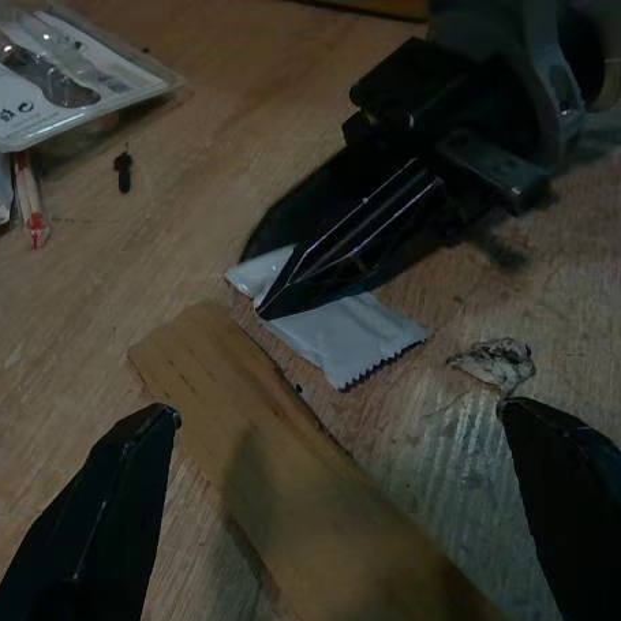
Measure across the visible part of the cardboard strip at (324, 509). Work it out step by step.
Real size ≈ 3.9 cm
Edges: (262, 566), (364, 473)
Size in the image = √((364 − 262)² + (566 − 473)²) = 138 px
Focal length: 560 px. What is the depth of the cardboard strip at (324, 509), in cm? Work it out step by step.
Depth = focal length × real size / size in the image = 560 × 3.9 / 138 = 15.8 cm
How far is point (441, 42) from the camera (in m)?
0.192
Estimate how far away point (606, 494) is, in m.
0.075
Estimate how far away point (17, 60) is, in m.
0.314
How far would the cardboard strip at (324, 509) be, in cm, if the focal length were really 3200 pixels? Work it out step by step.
Depth = focal length × real size / size in the image = 3200 × 3.9 / 138 = 90.4 cm
